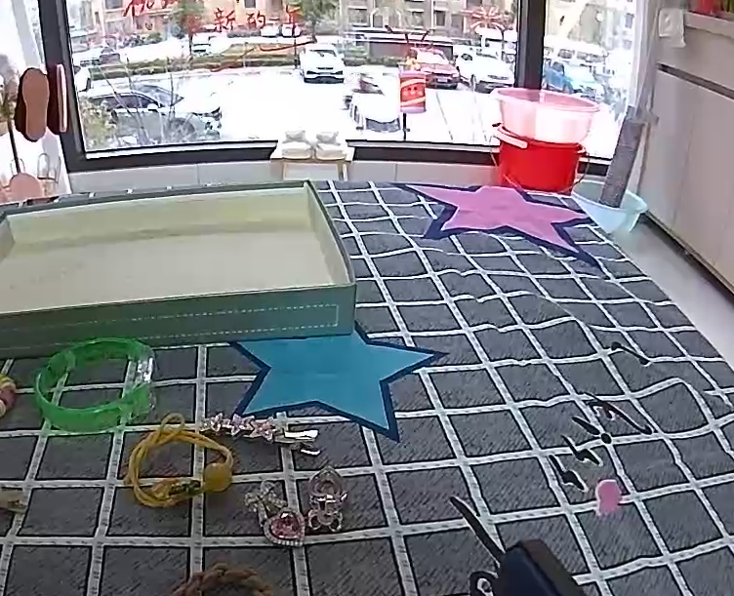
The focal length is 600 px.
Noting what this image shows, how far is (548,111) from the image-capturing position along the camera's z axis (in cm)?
187.1

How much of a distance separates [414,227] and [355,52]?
1758mm

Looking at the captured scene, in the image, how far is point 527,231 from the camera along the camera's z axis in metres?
0.57

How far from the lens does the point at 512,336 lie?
1.292 ft

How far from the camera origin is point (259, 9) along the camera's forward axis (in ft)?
6.46

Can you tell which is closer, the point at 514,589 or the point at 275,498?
the point at 514,589

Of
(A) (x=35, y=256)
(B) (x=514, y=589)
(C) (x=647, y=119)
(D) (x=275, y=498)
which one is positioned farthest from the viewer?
(C) (x=647, y=119)

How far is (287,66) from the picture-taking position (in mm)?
2088

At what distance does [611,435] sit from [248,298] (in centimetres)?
22.5

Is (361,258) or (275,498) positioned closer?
(275,498)

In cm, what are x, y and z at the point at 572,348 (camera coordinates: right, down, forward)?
(13.8, 3.0, 38.5)

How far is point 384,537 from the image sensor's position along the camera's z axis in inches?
9.57

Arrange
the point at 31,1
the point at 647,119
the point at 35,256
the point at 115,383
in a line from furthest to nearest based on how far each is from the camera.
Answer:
1. the point at 647,119
2. the point at 31,1
3. the point at 35,256
4. the point at 115,383

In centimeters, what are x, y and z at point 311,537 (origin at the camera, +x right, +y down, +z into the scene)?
(-2.1, 10.1, 24.0)

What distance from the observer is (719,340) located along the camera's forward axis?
4.963ft

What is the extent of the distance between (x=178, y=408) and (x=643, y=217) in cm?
227.2

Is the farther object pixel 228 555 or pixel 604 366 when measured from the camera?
pixel 604 366

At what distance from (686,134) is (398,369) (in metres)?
1.97

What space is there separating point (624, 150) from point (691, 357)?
192.3cm

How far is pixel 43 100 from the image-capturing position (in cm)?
163.0

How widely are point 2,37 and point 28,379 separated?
1.98 meters

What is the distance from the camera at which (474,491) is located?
27.1 centimetres

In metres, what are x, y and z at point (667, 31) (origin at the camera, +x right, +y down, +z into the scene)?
(1.104, -0.958, 1.798)
